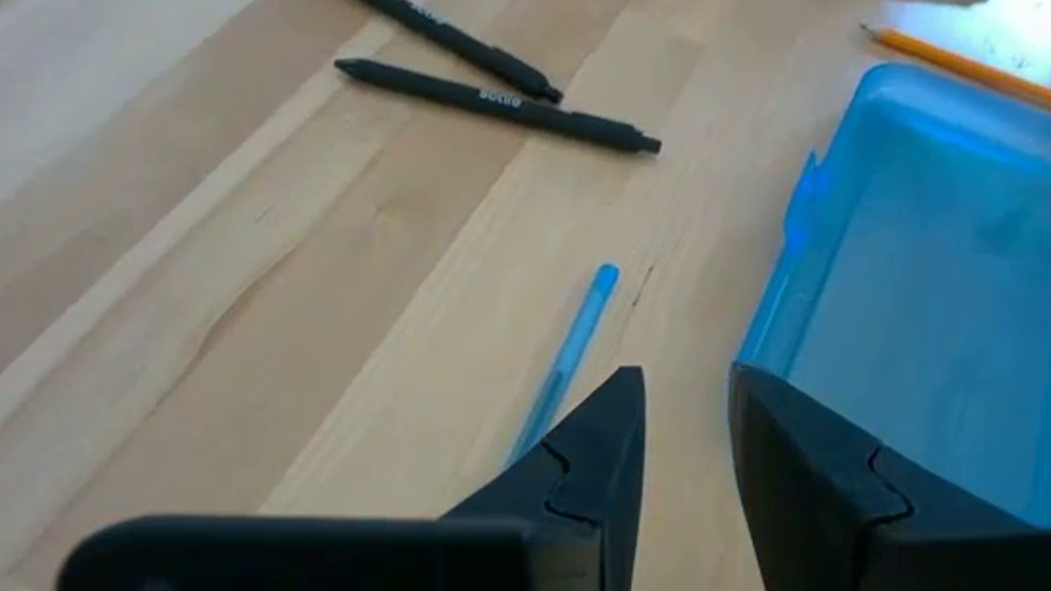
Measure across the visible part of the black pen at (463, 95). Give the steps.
True size ~ 14.6 cm
Endpoints: (335, 62), (660, 146)
Apparent size = sqrt((660 - 335)**2 + (146 - 62)**2) = 336 px
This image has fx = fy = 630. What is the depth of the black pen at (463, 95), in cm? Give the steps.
Depth = focal length * true size / apparent size = 630 * 14.6 / 336 = 27.4 cm
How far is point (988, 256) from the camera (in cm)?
29.3
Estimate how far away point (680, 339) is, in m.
0.24
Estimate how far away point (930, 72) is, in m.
0.32
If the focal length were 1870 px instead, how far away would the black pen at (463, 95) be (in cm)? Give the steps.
Depth = focal length * true size / apparent size = 1870 * 14.6 / 336 = 81.3 cm
